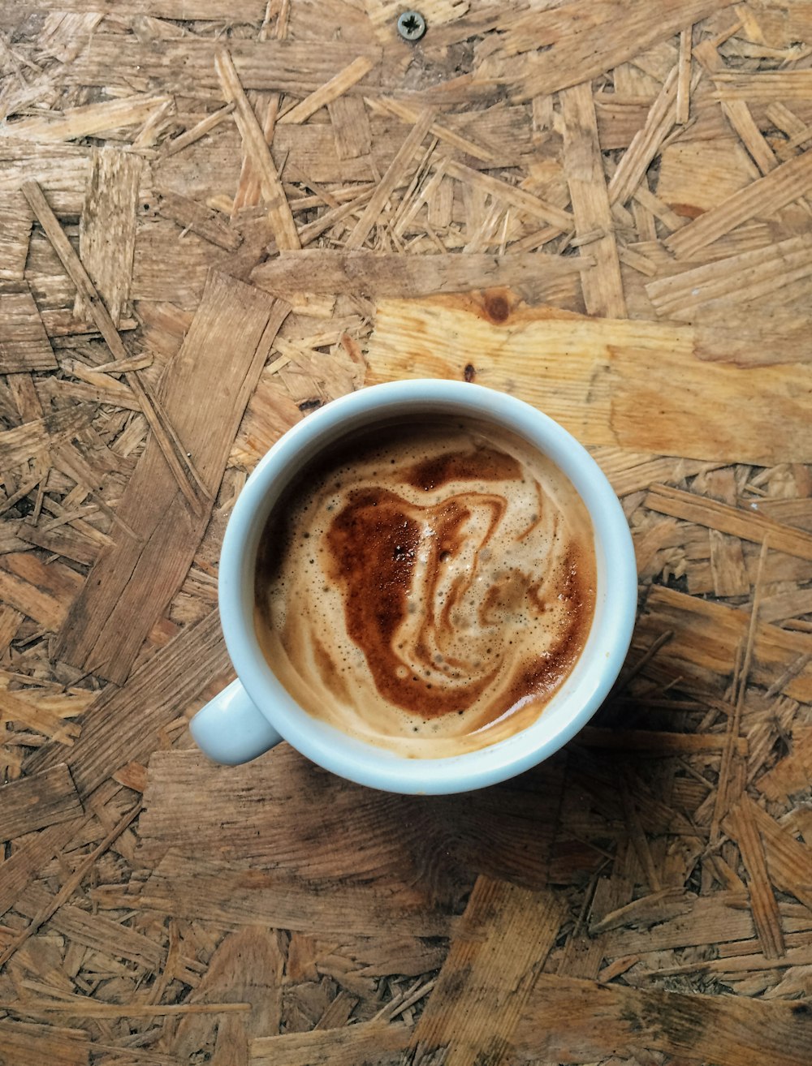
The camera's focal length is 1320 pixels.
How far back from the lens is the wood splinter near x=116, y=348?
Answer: 320 mm
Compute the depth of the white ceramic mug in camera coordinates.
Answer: 282 mm
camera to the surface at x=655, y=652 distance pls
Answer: 315 mm
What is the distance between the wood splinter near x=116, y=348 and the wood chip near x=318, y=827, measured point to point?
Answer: 126 mm
